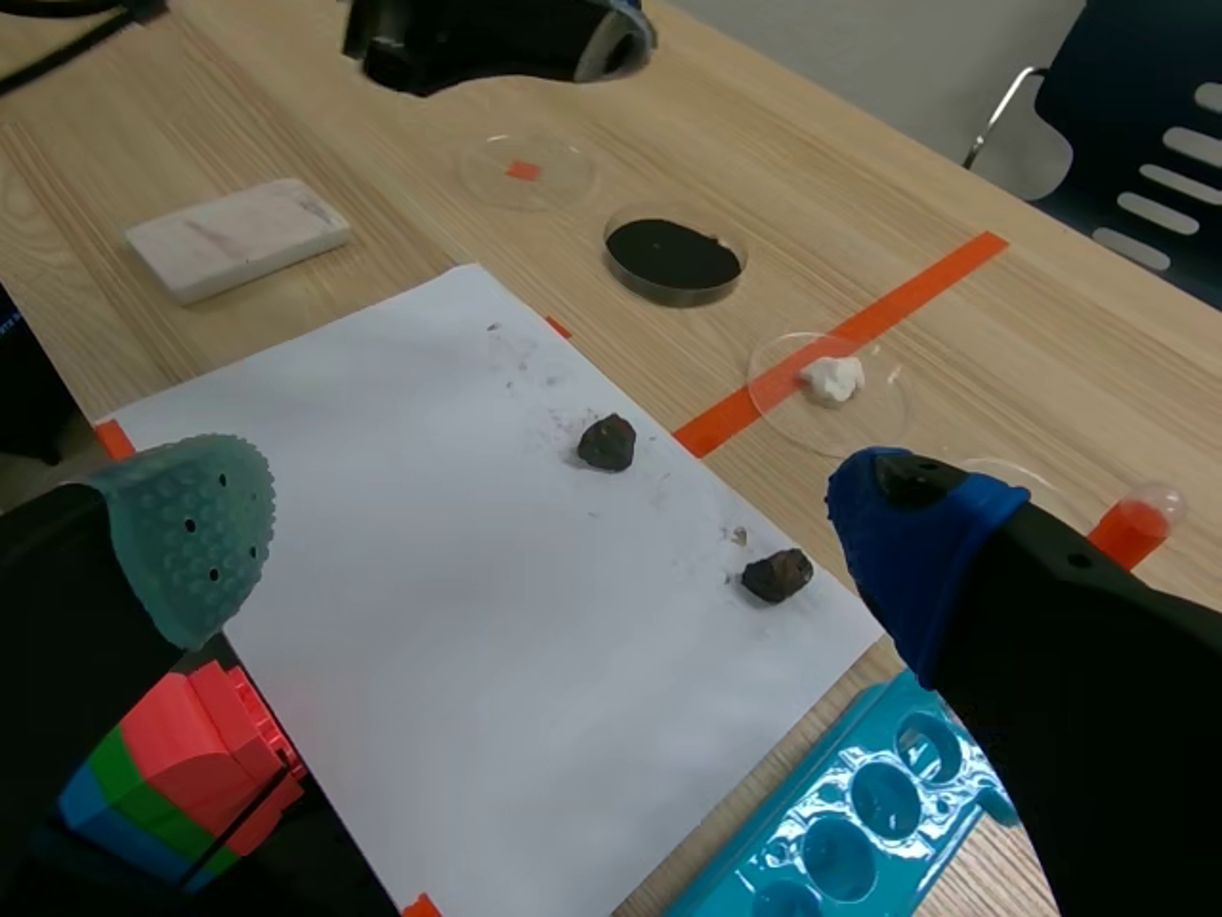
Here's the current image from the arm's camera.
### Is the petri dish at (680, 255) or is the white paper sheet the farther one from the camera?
the petri dish

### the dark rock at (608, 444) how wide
approximately 2.6 cm

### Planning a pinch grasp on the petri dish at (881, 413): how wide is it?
approximately 9.4 cm

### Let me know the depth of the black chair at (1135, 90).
approximately 97.7 cm

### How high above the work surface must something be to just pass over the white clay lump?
approximately 1.6 cm

